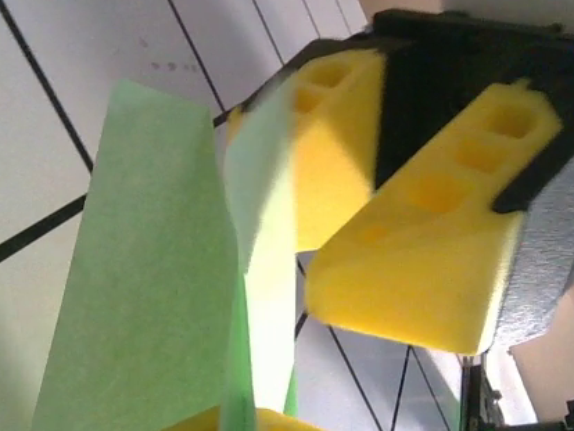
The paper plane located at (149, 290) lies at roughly 109 mm from the camera.
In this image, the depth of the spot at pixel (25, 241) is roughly 139 mm.
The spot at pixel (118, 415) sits 102 mm from the camera.
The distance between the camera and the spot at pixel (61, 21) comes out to 177 mm.
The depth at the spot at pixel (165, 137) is 118 mm.
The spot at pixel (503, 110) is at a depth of 124 mm.
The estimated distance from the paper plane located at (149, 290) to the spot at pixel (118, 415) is 25 mm.
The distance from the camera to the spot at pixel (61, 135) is 161 mm.
